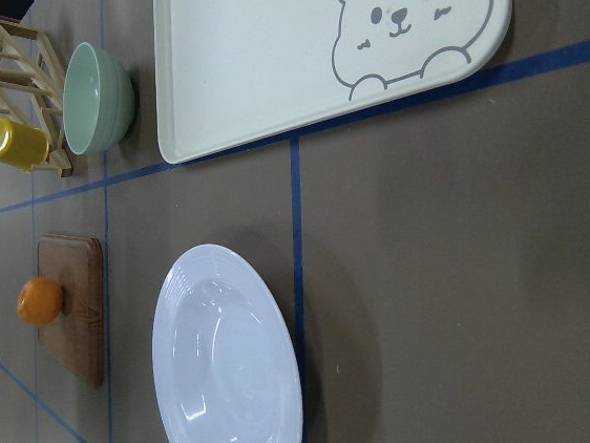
Estimate depth: the spot at pixel (278, 186). Answer in centimetres. Roughly is fine. 39 cm
So how far away from us is the spot at pixel (183, 203) in this picture? Answer in centimetres. Roughly is fine. 51 cm
the spot at pixel (98, 191) further than 40 cm from cam
(Y/N) Y
Is the gap between the camera and the spot at pixel (496, 414) smaller than 60 cm? (Y/N) Y
Which one is more distant from the lens: the spot at pixel (414, 293) or the spot at pixel (171, 384)? the spot at pixel (171, 384)
